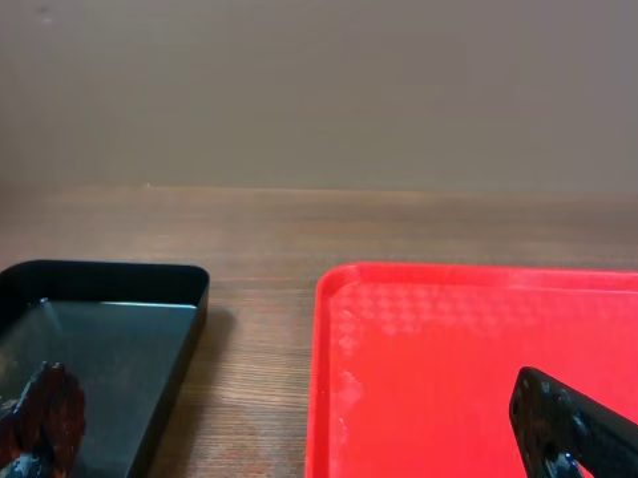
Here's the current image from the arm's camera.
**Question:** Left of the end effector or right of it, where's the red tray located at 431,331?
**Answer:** right

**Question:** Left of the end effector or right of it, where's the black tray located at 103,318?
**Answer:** left

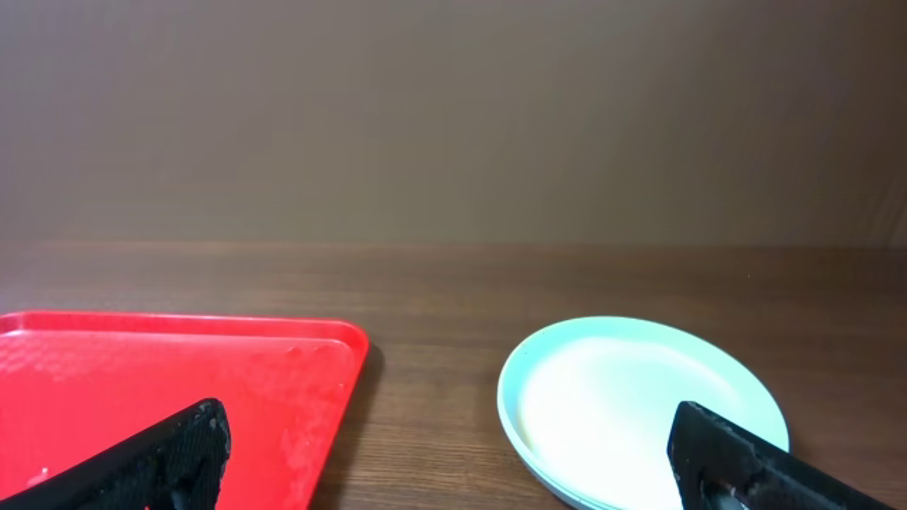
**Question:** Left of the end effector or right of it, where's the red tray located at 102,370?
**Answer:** left

